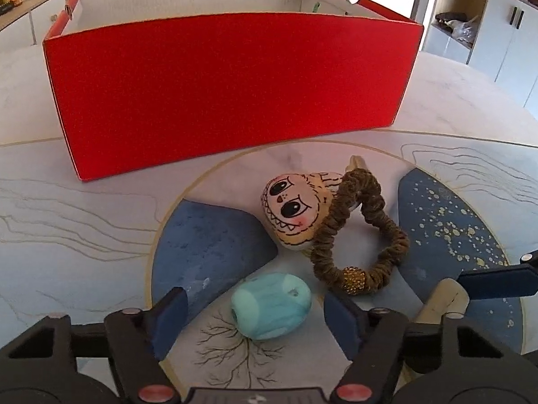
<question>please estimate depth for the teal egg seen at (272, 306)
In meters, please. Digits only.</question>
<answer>0.146</answer>
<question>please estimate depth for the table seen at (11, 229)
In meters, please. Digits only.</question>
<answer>0.187</answer>
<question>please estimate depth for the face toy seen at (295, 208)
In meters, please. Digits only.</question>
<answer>0.184</answer>
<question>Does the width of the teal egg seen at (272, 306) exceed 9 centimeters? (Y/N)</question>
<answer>N</answer>
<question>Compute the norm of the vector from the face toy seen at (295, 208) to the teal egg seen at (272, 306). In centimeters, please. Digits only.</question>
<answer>6.0</answer>
